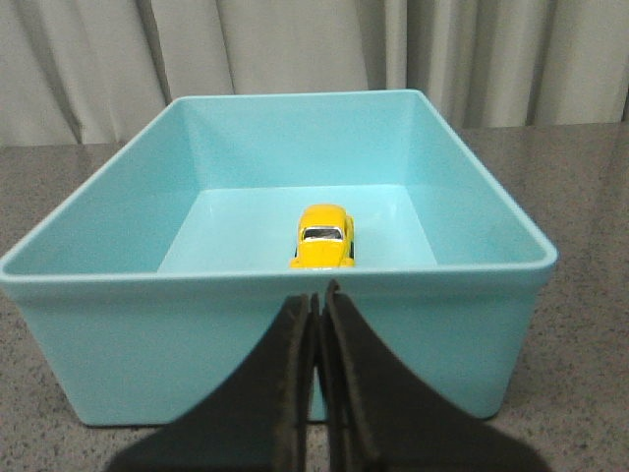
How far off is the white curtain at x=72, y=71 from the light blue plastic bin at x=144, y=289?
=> About 55.0 cm
